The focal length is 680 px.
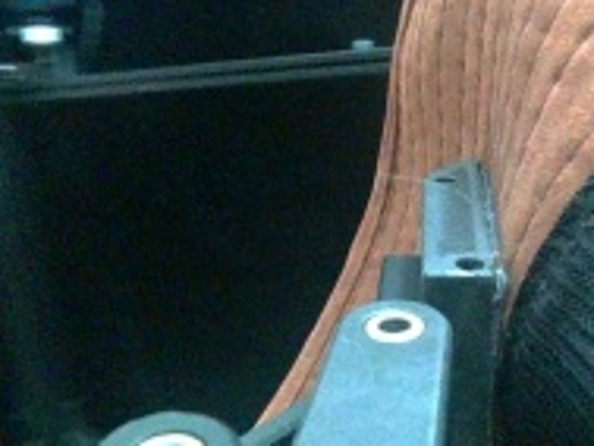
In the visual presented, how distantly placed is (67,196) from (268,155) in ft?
1.263

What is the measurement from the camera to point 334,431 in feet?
0.214

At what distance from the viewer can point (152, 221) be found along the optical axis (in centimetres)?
136.2

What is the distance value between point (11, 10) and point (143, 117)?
28.2 cm

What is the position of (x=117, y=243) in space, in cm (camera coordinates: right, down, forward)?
(-32.8, 3.7, 138.4)

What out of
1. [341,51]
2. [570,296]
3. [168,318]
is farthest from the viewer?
[168,318]

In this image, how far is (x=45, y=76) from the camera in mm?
1318

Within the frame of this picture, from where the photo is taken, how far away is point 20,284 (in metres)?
1.366

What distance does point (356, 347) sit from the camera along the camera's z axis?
0.250ft

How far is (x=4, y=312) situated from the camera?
1.393 metres

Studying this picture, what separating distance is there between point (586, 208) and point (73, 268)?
1416mm

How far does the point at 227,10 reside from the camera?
49.96 inches

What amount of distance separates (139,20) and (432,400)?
51.91 inches

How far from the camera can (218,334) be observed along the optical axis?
4.618 ft

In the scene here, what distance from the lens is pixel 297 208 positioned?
1.311m

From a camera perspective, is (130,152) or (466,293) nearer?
(466,293)

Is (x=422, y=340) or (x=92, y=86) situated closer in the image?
(x=422, y=340)

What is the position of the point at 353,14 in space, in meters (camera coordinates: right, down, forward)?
(0.104, -0.379, 1.230)

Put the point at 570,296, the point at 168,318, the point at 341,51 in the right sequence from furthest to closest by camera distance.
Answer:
the point at 168,318 → the point at 341,51 → the point at 570,296

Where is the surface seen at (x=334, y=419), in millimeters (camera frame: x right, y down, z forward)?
(4, 19, 67)

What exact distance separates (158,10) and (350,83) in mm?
371

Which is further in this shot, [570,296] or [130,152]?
[130,152]
